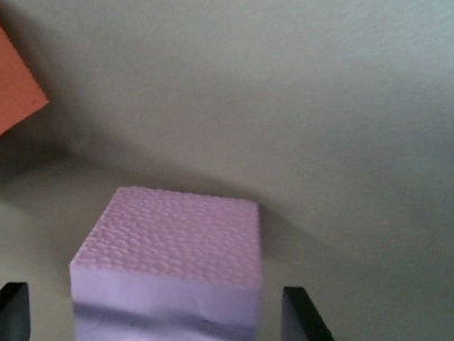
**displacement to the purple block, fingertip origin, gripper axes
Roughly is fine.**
Right 1 centimetre / up 3 centimetres / back 3 centimetres

